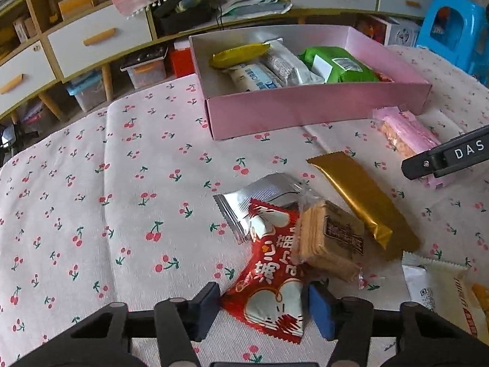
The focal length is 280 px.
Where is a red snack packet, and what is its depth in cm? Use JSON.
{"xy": [264, 298], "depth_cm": 14.2}
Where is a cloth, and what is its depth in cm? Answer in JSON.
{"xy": [103, 212], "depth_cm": 20.2}
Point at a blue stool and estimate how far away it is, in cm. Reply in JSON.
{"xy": [466, 40], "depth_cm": 76.8}
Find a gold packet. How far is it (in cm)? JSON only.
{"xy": [371, 206], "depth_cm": 17.9}
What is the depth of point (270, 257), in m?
0.151
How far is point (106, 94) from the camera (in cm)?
88.5
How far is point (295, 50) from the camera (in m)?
0.351
